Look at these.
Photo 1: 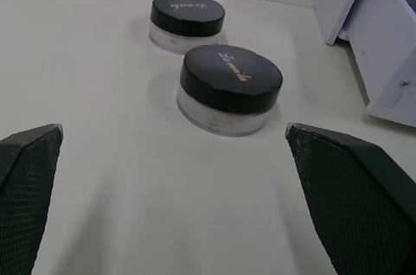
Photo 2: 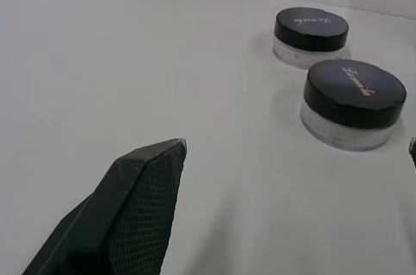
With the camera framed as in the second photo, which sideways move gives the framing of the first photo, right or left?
Right.

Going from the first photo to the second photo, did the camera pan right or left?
Left.

